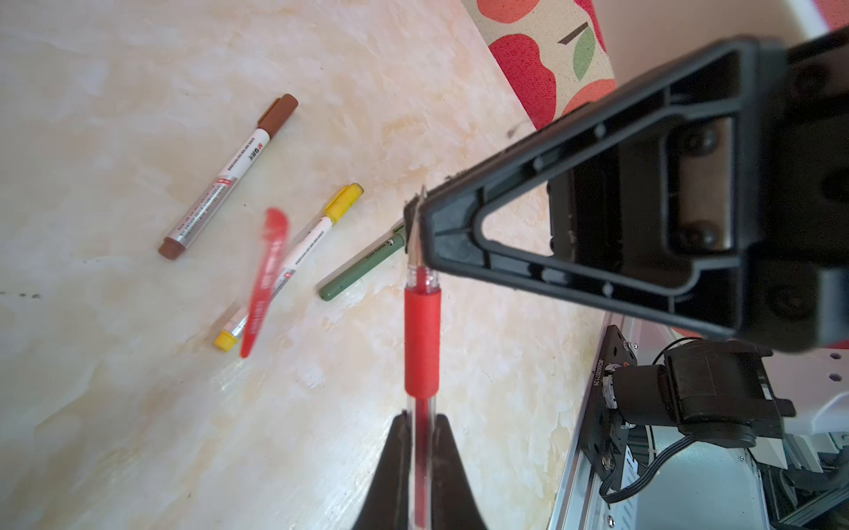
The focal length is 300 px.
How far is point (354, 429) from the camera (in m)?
0.194
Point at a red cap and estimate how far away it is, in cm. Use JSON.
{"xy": [266, 275], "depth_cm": 18.8}
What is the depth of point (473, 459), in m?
0.240
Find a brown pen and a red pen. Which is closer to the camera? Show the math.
Brown pen: pixel (224, 179), depth: about 18.5 cm
Red pen: pixel (421, 339), depth: about 8.0 cm
Depths: 8.0 < 18.5
Answer: red pen
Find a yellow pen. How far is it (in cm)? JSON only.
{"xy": [303, 250], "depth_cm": 20.0}
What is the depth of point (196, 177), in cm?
18.6
